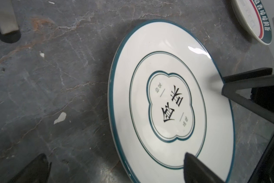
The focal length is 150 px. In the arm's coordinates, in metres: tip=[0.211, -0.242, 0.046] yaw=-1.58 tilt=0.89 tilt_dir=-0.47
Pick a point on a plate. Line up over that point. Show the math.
Plate: pixel (169, 102)
Where the gripper would land: (92, 151)
Offset right in the image ≈ 0.097 m
Offset up in the image ≈ 0.046 m
Image right, in the arm's axes = (cos(yaw), sin(yaw)) = (cos(-1.58), sin(-1.58)) = (-0.009, -1.000)
Image up, in the arm's axes = (-sin(yaw), cos(yaw)) = (1.000, -0.009)
Move = offset right × image right + offset up × image up = 0.097 × (-0.009, -1.000) + 0.046 × (1.000, -0.009) = (0.045, -0.097) m
Goal = tip + move = (0.211, -0.242) + (0.045, -0.097) = (0.256, -0.339) m
Length of the move = √(0.045² + (-0.097)²) = 0.107 m
Lined up before the move (within 0.02 m)? 0.107 ≥ 0.02, so no
